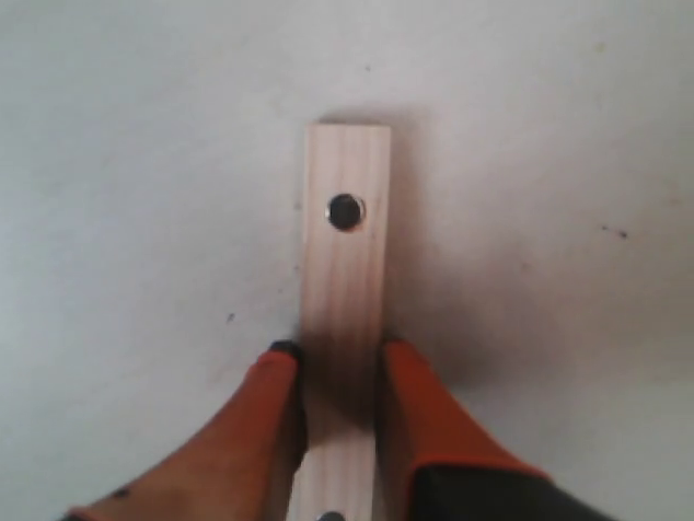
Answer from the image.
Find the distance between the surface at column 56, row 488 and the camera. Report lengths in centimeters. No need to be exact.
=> Looks like 13 centimeters.
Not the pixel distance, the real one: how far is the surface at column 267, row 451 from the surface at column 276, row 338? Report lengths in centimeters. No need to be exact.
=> About 5 centimeters apart.
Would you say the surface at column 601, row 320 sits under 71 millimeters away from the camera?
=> nope
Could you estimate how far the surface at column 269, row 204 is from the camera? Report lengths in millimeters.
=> Maybe 119 millimeters.
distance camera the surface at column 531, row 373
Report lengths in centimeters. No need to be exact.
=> Looks like 13 centimeters.
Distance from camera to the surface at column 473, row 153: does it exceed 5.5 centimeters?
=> yep
